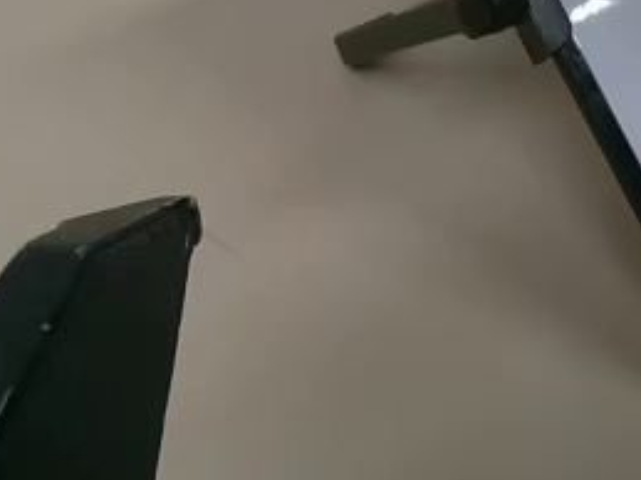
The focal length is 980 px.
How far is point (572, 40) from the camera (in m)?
0.205

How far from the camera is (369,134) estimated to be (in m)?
0.298

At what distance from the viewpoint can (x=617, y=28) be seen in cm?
20.7

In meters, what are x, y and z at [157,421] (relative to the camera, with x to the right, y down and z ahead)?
(-0.015, 0.017, 0.096)

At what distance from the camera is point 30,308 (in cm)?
7.4

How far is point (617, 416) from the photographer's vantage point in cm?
22.4

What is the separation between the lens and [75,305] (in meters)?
0.075

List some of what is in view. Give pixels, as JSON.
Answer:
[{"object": "side knob", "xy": [436, 21]}]

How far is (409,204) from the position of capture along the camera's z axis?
27.8cm

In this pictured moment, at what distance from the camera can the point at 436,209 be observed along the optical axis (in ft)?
0.900

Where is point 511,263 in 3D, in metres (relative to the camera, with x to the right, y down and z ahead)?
(0.051, 0.006, 0.258)
